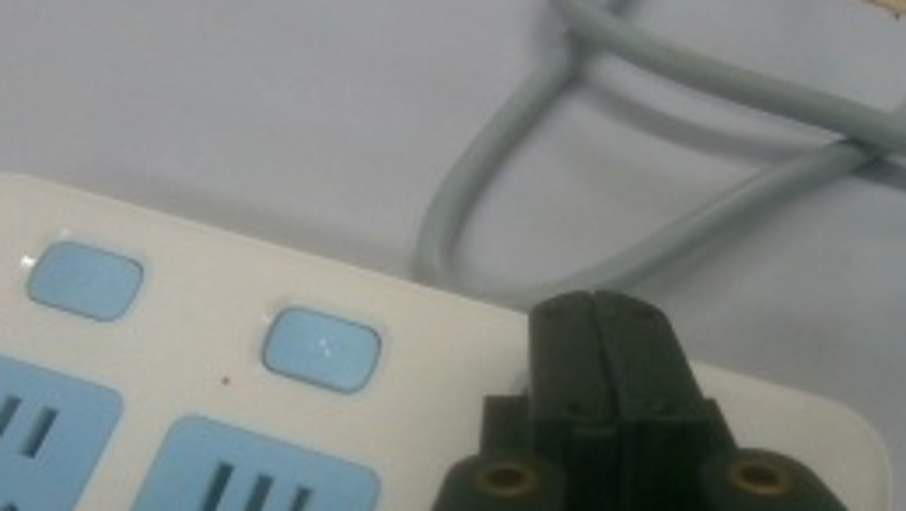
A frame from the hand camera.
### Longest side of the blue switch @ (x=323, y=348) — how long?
1.8 centimeters

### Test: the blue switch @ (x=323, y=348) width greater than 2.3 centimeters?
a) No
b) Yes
a

